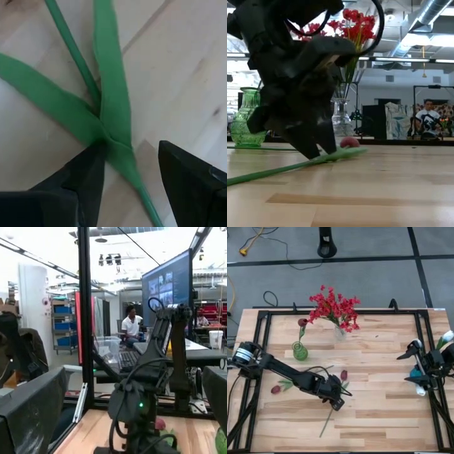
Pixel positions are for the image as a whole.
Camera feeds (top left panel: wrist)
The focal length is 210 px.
Q1. lateral/vertical alignment correction for the stem located at [126, 165]
(in cm)
A1. left by 0.3, then down by 0.6

Q2. the depth at the stem located at [126, 165] (cm)? Leave out the unit.
A2. 10.7

